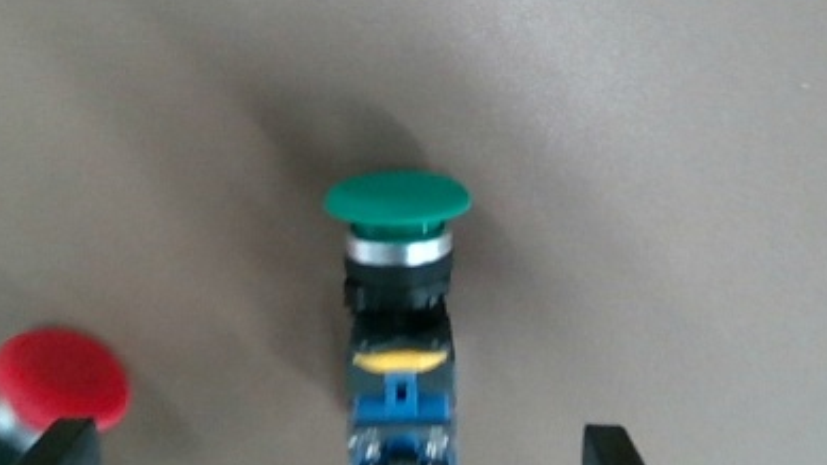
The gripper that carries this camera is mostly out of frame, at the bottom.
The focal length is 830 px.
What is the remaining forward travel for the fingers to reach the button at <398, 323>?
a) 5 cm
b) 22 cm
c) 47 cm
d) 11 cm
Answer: a) 5 cm
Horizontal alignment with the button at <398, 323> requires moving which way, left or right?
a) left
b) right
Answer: b) right
